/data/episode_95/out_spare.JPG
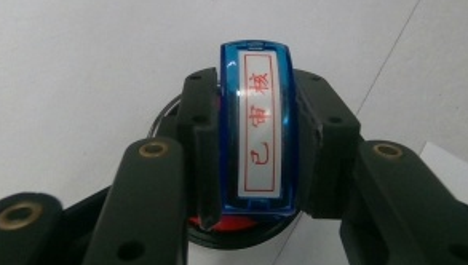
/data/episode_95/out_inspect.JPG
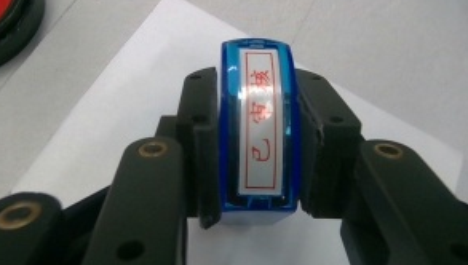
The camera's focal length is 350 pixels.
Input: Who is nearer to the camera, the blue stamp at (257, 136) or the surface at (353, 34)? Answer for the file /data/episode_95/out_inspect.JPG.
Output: blue stamp at (257, 136)
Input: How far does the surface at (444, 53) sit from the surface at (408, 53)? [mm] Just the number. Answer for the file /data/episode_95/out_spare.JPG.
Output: 17
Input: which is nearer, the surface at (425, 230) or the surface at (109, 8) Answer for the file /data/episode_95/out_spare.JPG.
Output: surface at (425, 230)
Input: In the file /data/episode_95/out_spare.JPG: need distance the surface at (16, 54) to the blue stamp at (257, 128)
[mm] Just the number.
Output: 136
